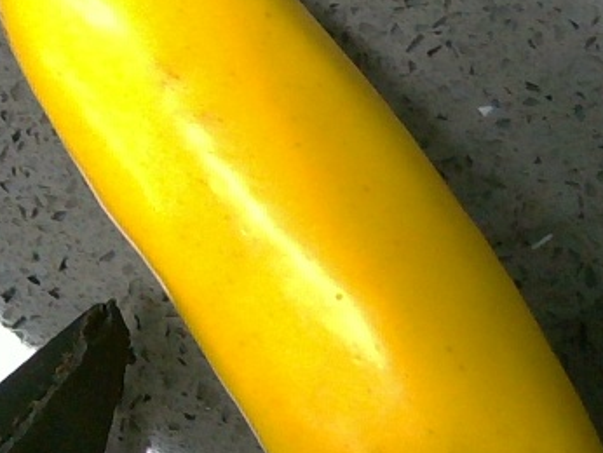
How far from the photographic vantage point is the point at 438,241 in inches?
3.37

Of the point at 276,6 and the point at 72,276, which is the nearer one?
the point at 276,6

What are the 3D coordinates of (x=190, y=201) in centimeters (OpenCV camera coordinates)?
(-1.3, -0.3, 8.4)

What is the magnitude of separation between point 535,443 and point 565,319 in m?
0.04

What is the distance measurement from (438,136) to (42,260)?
0.232ft

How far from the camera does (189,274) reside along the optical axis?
3.39 inches

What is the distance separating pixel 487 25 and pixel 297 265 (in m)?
0.07

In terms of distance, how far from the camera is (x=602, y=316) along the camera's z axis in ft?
0.39

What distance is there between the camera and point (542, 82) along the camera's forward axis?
4.88 inches

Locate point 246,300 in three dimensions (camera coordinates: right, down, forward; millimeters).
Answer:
(-6, 9, 83)

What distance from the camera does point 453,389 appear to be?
0.08 m

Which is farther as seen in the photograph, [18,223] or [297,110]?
[18,223]

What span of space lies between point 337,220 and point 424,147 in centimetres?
4.5

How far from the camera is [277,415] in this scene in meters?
0.08

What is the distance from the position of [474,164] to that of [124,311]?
65 millimetres

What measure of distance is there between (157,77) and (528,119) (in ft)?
0.23

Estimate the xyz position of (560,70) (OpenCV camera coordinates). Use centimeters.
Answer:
(4.8, -2.9, 12.4)

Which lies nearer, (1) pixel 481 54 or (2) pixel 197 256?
(2) pixel 197 256

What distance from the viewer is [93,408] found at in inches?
3.59

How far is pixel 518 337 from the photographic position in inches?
3.35

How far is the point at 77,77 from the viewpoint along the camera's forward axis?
0.09m
